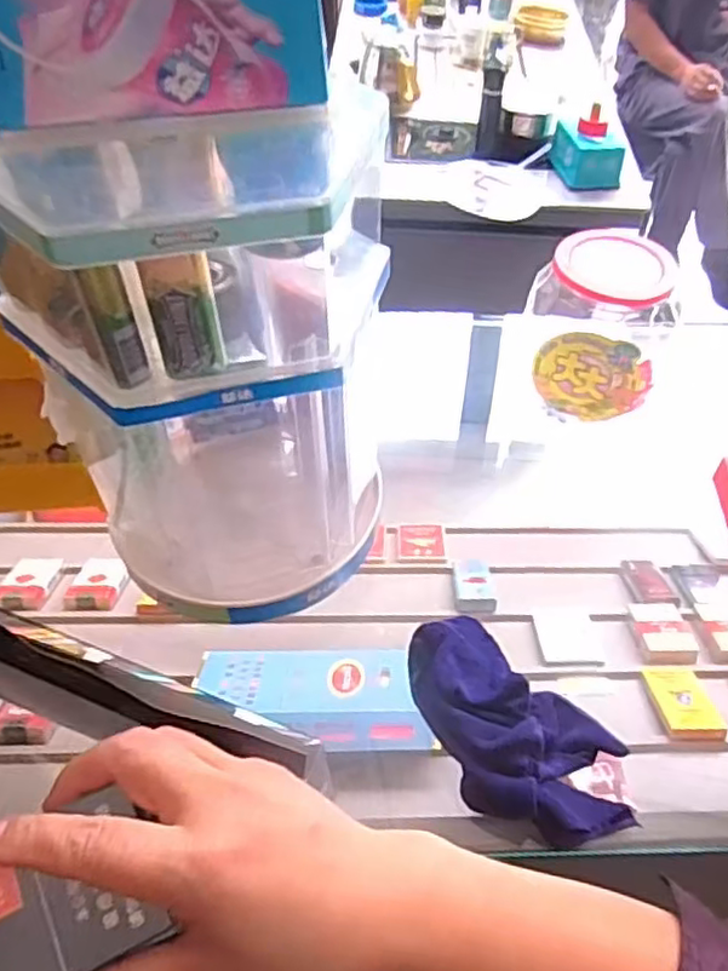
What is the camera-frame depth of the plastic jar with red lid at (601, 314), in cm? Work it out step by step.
Edges: (601, 228), (601, 422)
Real span parallel to the image plane ~ 17.0 cm
Span in the image = 422 - 228 = 194 px
Focal length ~ 740 px
Depth = focal length * real span / span in the image = 740 * 17.0 / 194 = 64.8 cm
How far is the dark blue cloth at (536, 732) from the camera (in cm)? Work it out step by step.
Edges: (412, 636), (636, 824)
Real span parallel to the image plane ~ 19.2 cm
Span in the image = sqrt((636 - 412)**2 + (824 - 636)**2) = 292 px
Depth = focal length * real span / span in the image = 740 * 19.2 / 292 = 48.7 cm
